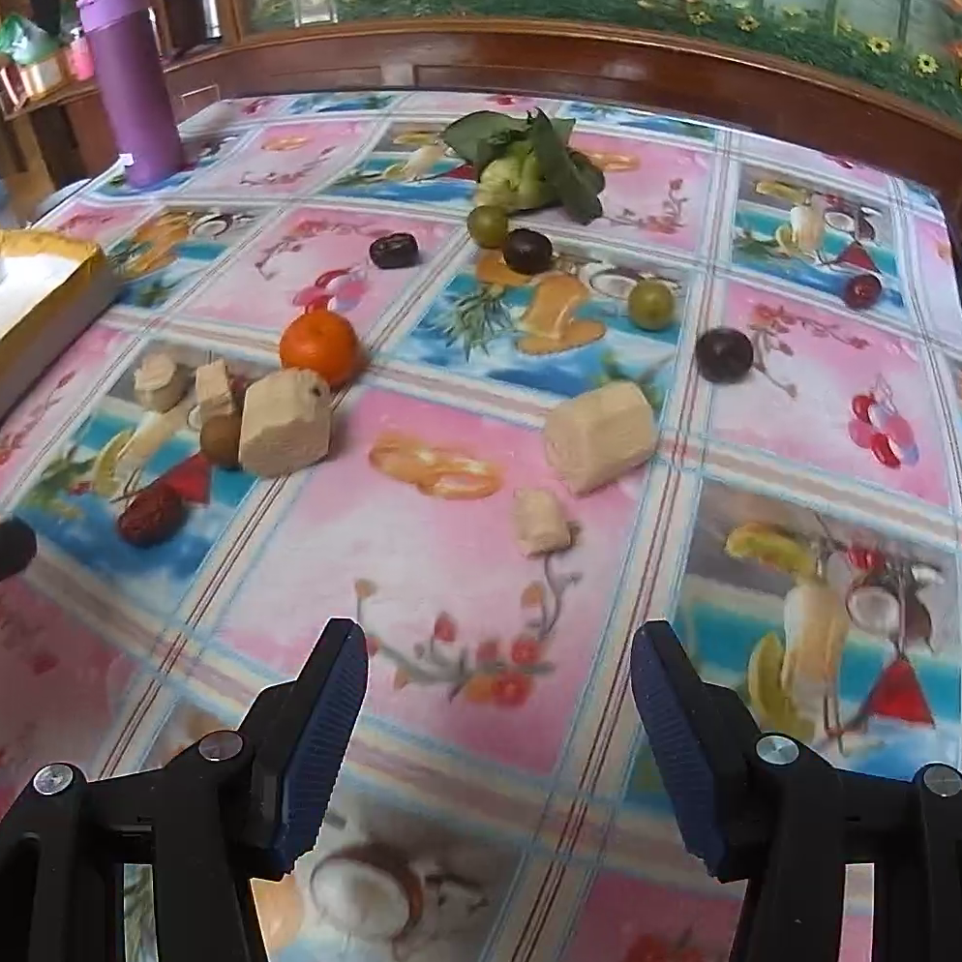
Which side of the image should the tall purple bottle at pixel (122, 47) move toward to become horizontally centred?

Right

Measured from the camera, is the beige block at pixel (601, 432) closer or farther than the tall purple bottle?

Closer

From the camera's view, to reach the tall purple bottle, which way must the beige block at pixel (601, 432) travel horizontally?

Left

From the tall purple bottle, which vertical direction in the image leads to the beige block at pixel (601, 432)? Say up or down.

Down

